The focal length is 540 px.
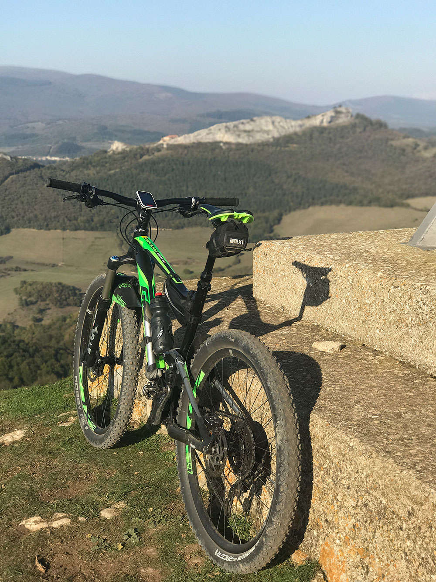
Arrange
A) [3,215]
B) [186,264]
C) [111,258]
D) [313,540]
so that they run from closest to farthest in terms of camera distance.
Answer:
[313,540] < [111,258] < [186,264] < [3,215]

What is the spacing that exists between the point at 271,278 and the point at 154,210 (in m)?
1.74

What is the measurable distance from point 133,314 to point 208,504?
1.41 m

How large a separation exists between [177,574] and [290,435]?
106cm

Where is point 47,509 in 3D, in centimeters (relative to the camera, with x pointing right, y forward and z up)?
(-107, 338, -137)

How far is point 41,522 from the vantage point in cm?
324

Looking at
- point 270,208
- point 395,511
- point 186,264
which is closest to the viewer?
point 395,511

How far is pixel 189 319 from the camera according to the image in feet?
10.0

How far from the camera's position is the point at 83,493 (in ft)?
11.8

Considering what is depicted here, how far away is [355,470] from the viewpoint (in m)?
2.40

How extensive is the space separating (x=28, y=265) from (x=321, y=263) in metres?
60.4

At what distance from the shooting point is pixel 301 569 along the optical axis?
8.82ft

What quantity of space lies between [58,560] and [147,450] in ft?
4.20

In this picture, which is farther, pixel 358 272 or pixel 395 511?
pixel 358 272

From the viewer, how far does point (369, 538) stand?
2332 mm

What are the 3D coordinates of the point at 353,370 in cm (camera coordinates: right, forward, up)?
(85, 337, -50)

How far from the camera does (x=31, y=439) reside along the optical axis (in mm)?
4531

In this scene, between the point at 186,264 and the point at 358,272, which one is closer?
the point at 358,272

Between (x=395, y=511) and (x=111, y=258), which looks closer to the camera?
(x=395, y=511)

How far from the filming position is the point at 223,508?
10.4ft

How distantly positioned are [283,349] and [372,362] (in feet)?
2.06

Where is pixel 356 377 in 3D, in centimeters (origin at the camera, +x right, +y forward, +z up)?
(84, 326, -52)

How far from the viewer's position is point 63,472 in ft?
12.8
